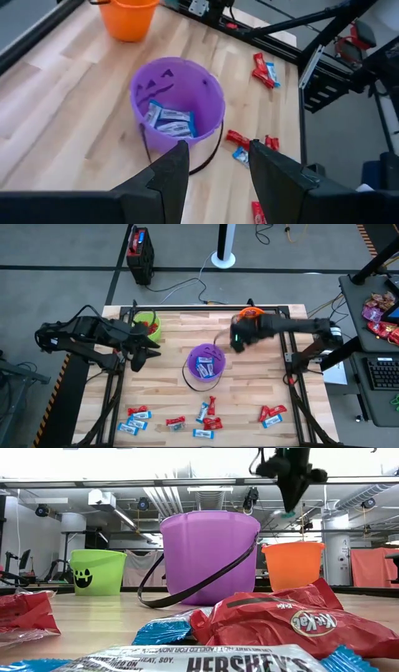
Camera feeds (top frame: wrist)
The purple bucket seen at (177, 102) within 20 centimetres of the fingers' ends? Answer: No
